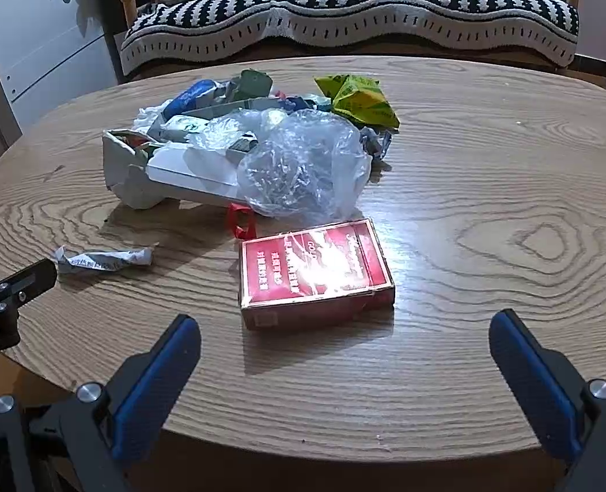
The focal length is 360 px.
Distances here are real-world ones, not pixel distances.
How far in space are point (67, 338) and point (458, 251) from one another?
30.4 cm

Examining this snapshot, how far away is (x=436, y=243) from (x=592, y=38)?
7.211ft

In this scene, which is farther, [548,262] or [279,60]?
[279,60]

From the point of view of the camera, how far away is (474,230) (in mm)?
243

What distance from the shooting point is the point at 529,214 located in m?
0.244

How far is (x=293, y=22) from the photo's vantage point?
91.7 cm

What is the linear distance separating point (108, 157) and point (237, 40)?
904 mm

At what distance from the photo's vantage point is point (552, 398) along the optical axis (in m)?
0.063

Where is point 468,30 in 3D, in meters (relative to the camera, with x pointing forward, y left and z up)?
(0.838, -0.486, 0.653)

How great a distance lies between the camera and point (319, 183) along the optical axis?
234 mm

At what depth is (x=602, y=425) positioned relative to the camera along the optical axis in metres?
0.047

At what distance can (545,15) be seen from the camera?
2.430ft

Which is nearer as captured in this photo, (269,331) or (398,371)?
(398,371)

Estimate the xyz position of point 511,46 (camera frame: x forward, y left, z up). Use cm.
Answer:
(84.2, -64.6, 62.8)

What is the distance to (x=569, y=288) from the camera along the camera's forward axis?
195 mm

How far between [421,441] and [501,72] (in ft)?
1.694

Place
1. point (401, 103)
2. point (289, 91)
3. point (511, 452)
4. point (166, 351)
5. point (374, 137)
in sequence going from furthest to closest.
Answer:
point (289, 91), point (401, 103), point (374, 137), point (511, 452), point (166, 351)

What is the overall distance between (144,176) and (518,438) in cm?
32.3

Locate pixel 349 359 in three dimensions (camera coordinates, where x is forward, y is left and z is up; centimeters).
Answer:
(19.6, -2.5, -6.6)

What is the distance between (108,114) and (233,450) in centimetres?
54.3

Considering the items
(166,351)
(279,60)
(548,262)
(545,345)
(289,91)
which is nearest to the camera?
(166,351)

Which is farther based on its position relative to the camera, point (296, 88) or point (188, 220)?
point (296, 88)

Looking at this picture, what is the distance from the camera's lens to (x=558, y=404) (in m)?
0.060
